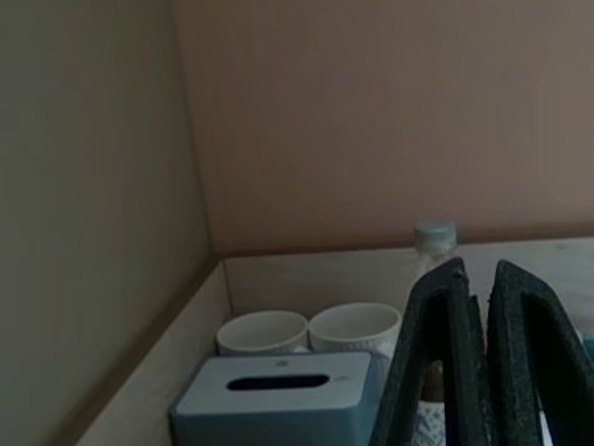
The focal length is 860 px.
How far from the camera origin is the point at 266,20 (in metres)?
0.818

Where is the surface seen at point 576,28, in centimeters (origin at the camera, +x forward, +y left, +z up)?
(77.7, -25.3, 17.5)

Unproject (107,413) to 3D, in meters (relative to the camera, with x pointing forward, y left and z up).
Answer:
(0.618, 0.132, -0.135)

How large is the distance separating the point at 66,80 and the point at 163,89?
0.176m

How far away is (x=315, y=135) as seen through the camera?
2.783 ft

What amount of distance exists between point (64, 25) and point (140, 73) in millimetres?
130

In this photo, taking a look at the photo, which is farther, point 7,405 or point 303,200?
point 303,200

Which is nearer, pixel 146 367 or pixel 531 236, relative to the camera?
pixel 146 367

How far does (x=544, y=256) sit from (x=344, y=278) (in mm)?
201

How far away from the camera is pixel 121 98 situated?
709mm

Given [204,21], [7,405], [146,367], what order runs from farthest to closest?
[204,21]
[146,367]
[7,405]

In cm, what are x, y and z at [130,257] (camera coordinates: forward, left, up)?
(70.7, 12.9, -2.9)

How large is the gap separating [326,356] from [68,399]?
25.5 cm

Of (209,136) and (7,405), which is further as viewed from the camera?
(209,136)

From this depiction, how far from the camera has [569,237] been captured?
0.827 meters

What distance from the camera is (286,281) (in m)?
0.887

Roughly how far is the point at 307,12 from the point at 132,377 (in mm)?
366

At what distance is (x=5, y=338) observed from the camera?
1.738 ft

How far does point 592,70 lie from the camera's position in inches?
30.91

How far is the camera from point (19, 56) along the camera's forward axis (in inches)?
22.34

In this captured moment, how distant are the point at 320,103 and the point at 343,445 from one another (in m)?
0.327

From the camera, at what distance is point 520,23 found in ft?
2.569

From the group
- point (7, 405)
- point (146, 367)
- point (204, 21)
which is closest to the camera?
point (7, 405)
